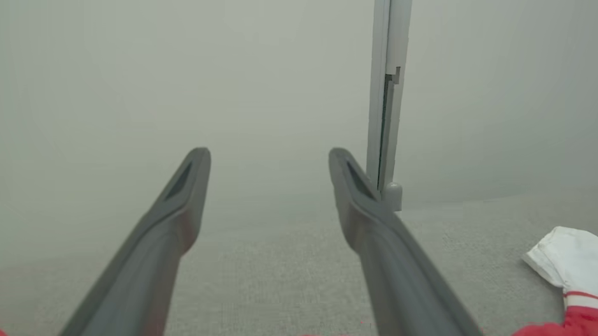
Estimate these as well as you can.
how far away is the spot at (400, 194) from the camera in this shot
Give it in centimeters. 74.5 cm
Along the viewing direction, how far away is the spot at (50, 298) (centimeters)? 31.8 cm
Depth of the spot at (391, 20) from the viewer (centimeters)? 56.9 cm
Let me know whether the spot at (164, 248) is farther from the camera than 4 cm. yes
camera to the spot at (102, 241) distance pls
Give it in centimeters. 67.2 cm
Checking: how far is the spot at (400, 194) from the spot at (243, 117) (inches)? 15.8 in
